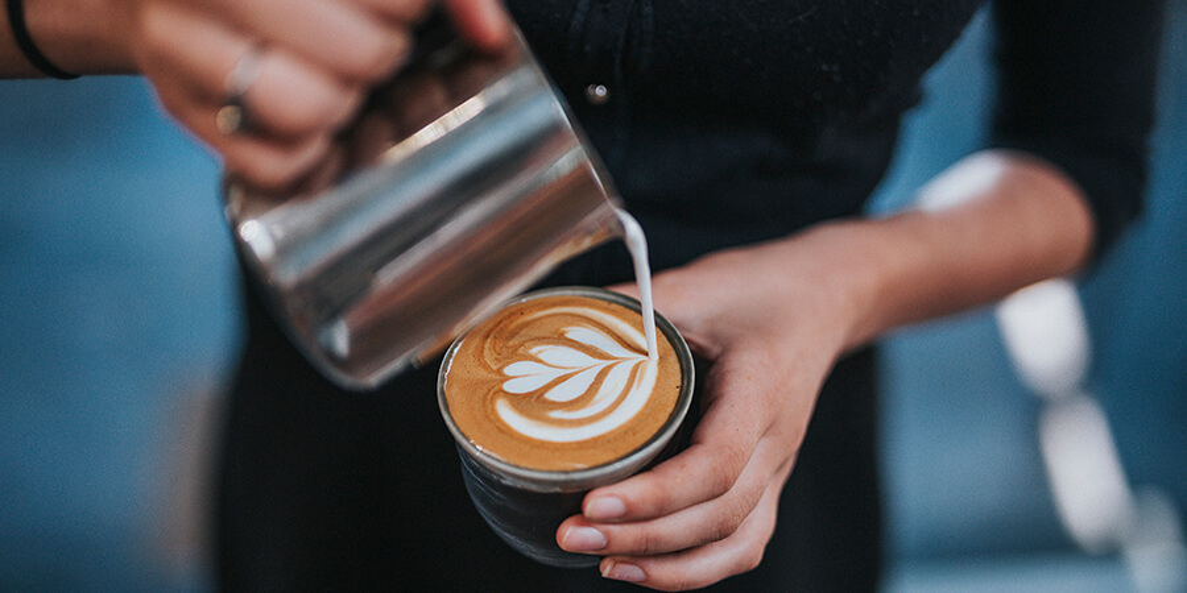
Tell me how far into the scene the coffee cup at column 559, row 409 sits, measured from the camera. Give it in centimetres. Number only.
36.4
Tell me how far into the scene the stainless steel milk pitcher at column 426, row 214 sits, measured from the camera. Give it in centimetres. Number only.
28.0
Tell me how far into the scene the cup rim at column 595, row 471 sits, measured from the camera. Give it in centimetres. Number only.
32.4
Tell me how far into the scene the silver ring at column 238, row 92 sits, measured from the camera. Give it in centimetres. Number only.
24.6
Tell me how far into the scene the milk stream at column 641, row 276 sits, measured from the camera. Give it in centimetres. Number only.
35.6
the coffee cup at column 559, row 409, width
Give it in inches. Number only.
3.1
